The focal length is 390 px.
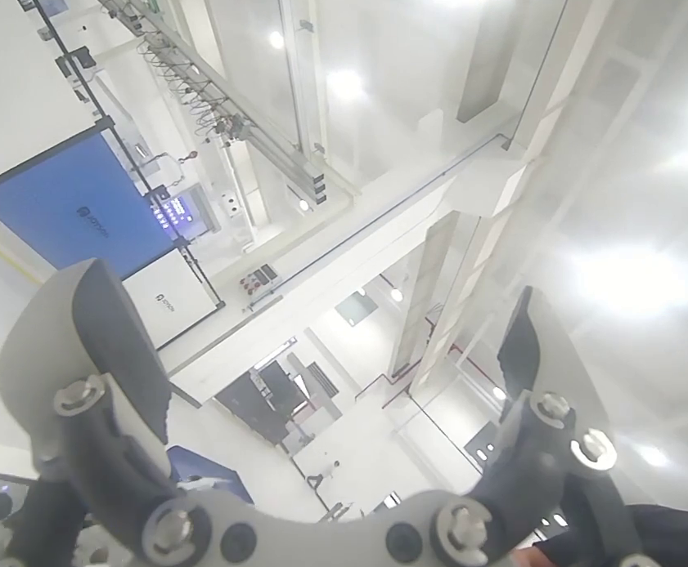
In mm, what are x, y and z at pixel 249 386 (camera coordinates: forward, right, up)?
(7328, -1781, -1926)

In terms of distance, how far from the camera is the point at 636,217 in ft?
20.676

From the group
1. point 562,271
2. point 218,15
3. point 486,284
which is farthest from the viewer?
point 486,284

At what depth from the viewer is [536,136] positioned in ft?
20.343

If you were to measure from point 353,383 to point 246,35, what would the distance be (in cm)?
740.0

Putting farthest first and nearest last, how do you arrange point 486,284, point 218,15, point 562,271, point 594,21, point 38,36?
1. point 486,284
2. point 562,271
3. point 218,15
4. point 594,21
5. point 38,36

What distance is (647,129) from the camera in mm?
5846

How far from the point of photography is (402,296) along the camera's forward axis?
9129 mm

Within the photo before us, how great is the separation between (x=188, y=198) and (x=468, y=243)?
205.37 inches

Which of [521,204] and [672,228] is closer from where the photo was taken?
[672,228]

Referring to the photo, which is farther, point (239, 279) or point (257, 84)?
point (257, 84)

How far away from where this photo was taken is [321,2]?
4.551m

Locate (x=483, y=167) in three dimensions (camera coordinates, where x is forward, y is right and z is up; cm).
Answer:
(629.6, 225.6, 186.5)

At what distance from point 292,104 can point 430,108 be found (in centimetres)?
252.4

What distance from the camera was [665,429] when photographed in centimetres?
683.2

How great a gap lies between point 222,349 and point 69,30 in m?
5.587

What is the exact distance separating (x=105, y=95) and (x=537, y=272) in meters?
8.039

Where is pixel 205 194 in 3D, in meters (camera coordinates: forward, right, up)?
(6.533, -2.358, 1.515)

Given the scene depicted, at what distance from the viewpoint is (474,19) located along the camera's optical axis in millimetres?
5379

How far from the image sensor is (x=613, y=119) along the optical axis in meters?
6.100

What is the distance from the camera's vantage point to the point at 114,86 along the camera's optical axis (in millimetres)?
5540

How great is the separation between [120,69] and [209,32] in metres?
1.591

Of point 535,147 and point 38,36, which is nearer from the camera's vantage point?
point 38,36
